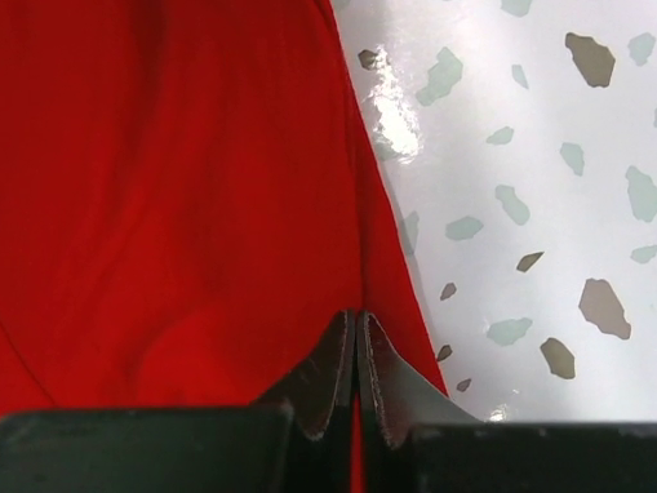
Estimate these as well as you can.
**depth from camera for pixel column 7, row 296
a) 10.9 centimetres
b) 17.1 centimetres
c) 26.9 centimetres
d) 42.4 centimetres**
b) 17.1 centimetres

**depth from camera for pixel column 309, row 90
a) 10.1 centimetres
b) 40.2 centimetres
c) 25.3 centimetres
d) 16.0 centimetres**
d) 16.0 centimetres

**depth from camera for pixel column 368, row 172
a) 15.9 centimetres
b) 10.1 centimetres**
a) 15.9 centimetres

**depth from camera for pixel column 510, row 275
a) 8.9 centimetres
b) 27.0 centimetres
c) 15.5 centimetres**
c) 15.5 centimetres

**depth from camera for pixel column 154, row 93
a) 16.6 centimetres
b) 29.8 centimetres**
a) 16.6 centimetres

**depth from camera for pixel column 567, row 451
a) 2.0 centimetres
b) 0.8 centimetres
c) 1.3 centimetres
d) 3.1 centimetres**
d) 3.1 centimetres

